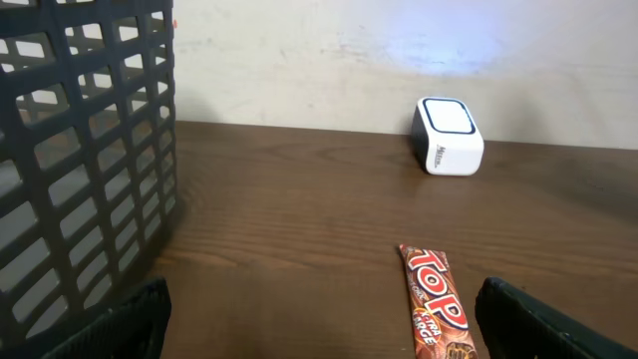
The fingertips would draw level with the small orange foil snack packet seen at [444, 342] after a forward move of 4 in.
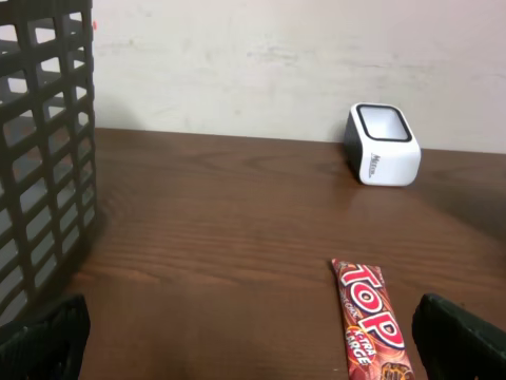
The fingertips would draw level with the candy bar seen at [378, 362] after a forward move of 4 in.
